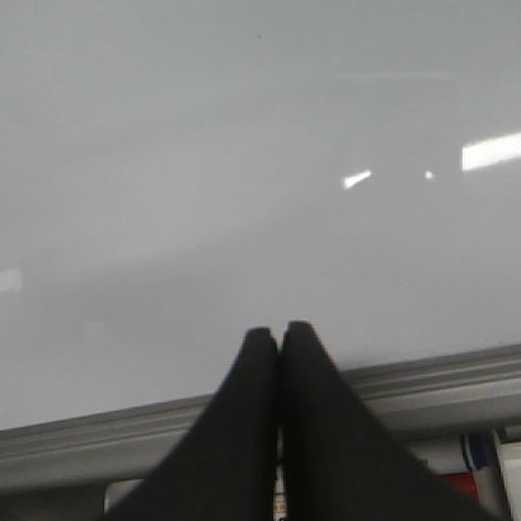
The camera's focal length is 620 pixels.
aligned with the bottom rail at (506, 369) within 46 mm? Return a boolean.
False
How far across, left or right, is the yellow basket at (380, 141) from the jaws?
Not found.
